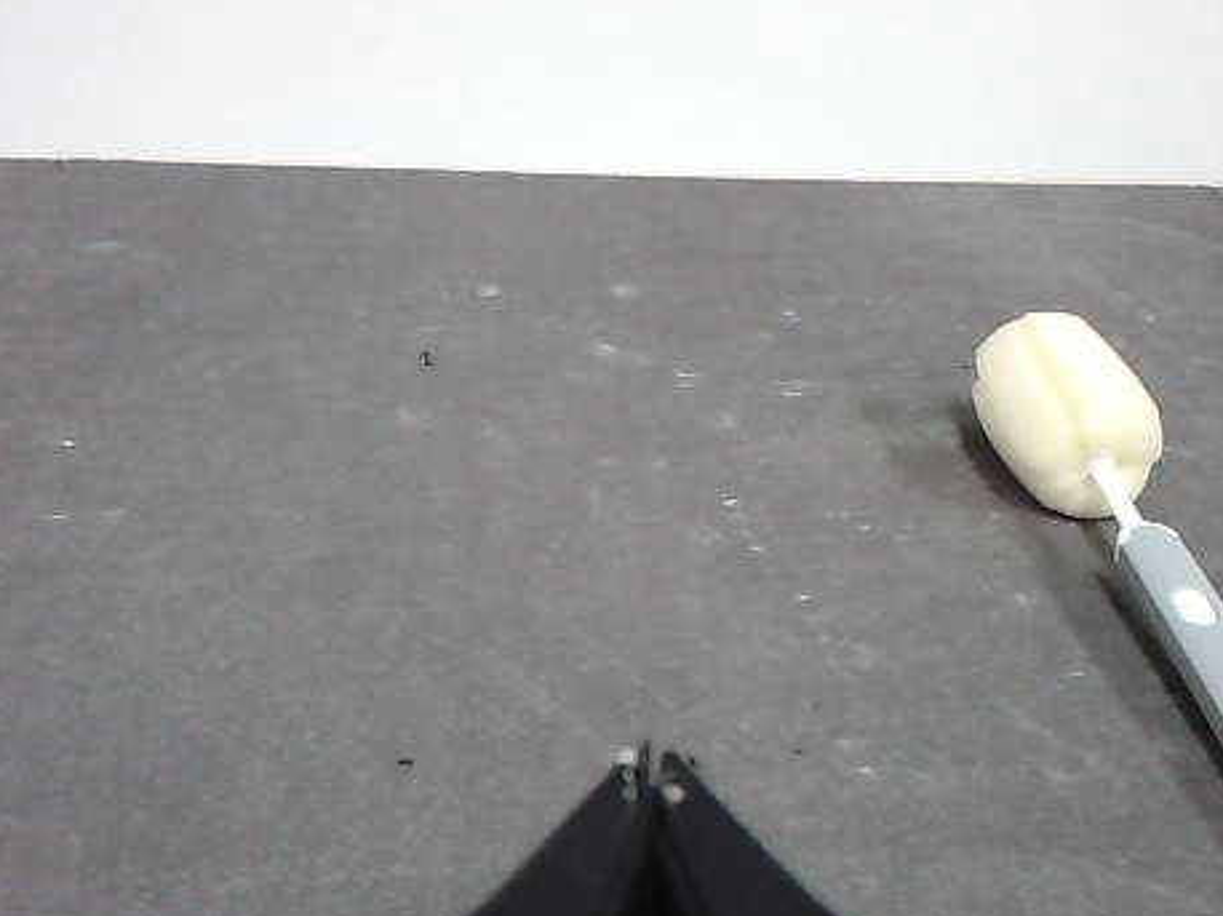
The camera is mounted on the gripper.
The width of the sponge at pixel [1061, 401] is 0.050 m.
Measured end to end, the sponge at pixel [1061, 401] is approximately 0.077 m.
Seen from the camera, the sponge at pixel [1061, 401] lies at a depth of 0.404 m.
